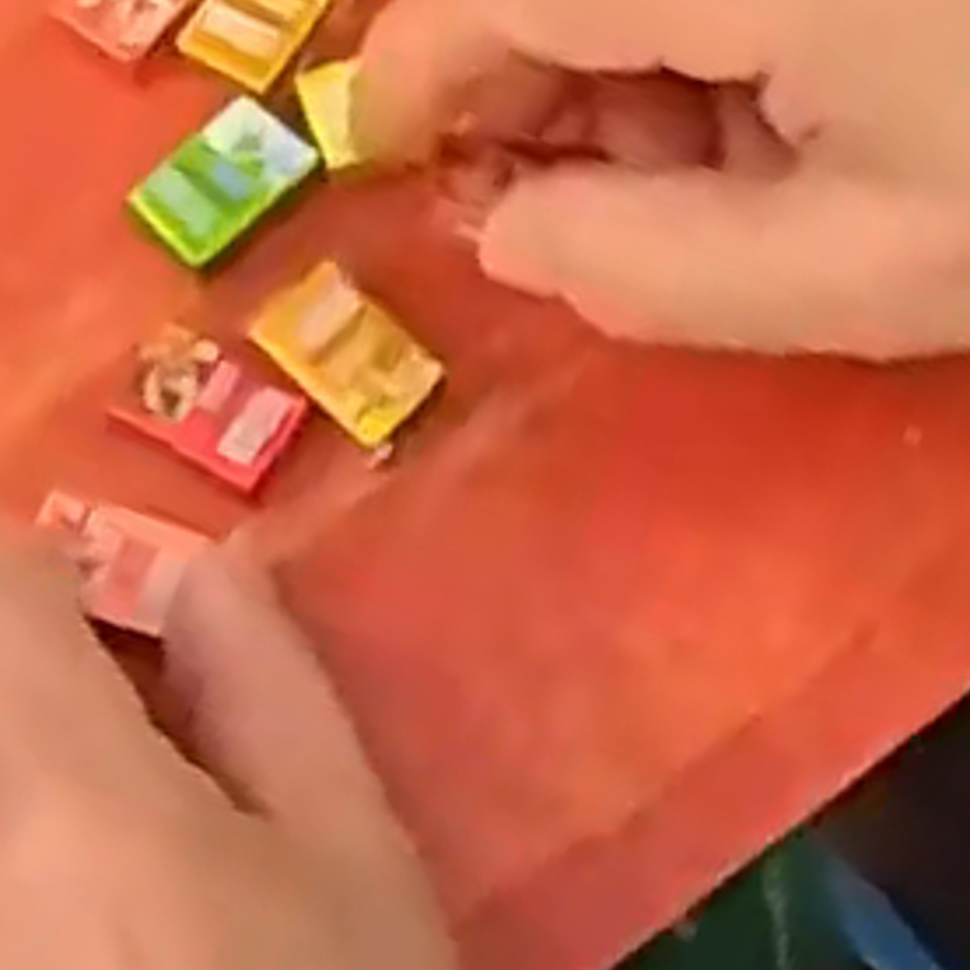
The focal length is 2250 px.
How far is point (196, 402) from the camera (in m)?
0.320
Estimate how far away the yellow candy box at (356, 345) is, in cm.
32.5
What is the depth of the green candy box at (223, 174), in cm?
33.5
